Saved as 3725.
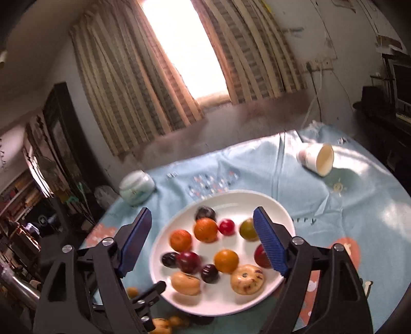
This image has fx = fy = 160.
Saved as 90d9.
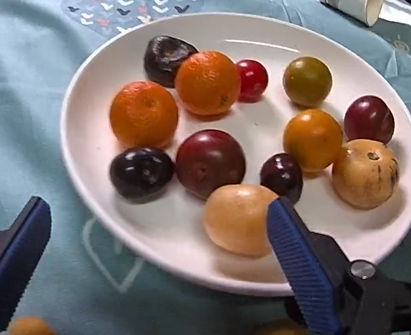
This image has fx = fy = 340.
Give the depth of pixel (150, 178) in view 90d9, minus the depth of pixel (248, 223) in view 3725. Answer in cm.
-5.8 centimeters.
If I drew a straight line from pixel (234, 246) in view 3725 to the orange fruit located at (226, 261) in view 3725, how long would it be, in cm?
6.2 centimeters.
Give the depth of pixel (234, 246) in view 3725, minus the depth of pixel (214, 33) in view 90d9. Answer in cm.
-4.6 centimeters.
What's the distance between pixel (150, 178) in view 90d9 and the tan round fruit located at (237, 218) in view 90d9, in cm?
5.3 centimeters.
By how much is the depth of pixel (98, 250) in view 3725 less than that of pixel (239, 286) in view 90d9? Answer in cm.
8.1 centimeters.
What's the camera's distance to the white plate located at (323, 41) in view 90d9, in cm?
28.8 centimeters.
